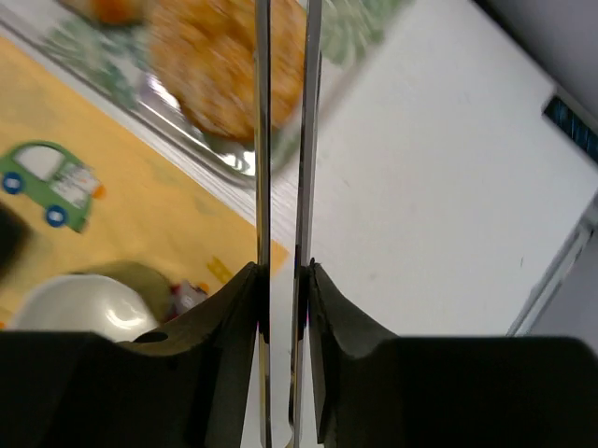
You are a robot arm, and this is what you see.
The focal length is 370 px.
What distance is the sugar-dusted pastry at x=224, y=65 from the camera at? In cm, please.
25.6 cm
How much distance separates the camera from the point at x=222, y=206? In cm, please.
33.5 cm
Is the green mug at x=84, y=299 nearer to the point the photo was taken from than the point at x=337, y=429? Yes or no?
no
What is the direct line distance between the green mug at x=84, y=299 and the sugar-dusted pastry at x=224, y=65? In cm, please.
17.9 cm
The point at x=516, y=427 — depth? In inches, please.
1.1 in
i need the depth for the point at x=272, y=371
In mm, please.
351 mm
